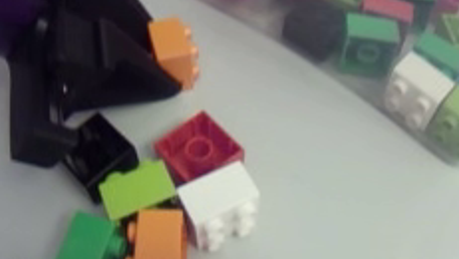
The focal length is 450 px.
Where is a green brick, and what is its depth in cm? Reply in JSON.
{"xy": [136, 190], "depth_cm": 19.3}
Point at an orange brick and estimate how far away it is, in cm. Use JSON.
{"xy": [157, 230], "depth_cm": 18.5}
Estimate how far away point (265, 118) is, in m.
0.254
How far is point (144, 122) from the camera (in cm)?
24.8
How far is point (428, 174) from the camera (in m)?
0.243
